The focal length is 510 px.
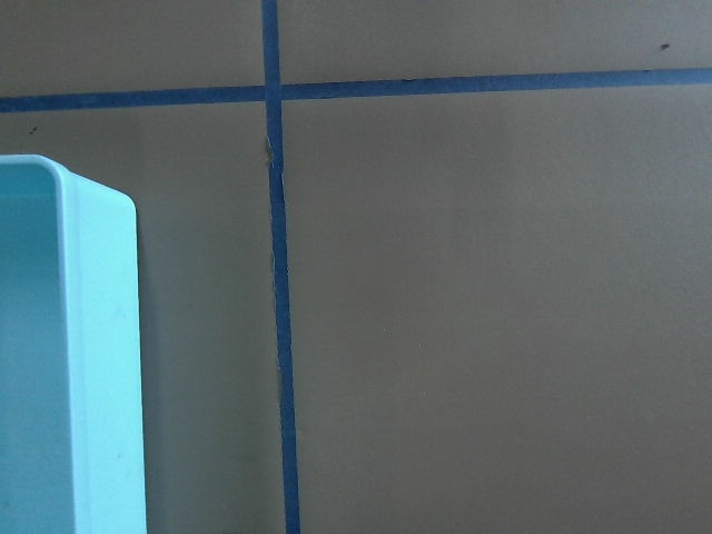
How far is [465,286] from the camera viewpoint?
348 millimetres

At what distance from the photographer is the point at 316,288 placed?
1.141ft

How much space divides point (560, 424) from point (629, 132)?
202 mm

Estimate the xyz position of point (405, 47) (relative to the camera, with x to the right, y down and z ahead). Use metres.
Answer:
(0.032, -0.144, 0.340)

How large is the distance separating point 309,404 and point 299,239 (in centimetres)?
11.3

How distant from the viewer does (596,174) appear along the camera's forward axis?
34.4cm

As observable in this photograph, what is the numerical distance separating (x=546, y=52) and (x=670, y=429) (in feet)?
0.884

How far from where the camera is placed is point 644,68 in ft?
1.117

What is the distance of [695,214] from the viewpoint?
345 millimetres

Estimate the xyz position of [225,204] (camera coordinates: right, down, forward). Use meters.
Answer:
(-0.089, -0.041, 0.345)

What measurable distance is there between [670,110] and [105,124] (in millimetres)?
377

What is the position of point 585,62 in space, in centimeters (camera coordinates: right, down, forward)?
(15.1, -13.4, 34.0)

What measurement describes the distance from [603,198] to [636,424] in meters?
0.156

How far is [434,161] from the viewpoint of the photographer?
0.343 meters

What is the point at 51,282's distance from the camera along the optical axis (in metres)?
0.343

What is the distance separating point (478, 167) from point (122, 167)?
238mm

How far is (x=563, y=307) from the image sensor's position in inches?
13.71

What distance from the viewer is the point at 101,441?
0.280 m
